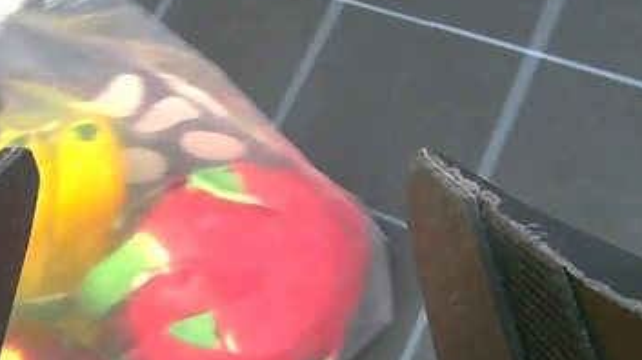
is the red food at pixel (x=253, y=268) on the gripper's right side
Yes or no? yes
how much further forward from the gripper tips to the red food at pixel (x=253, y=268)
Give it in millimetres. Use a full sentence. For the fingertips to be even with the red food at pixel (x=253, y=268), the arm must advance 35 mm.
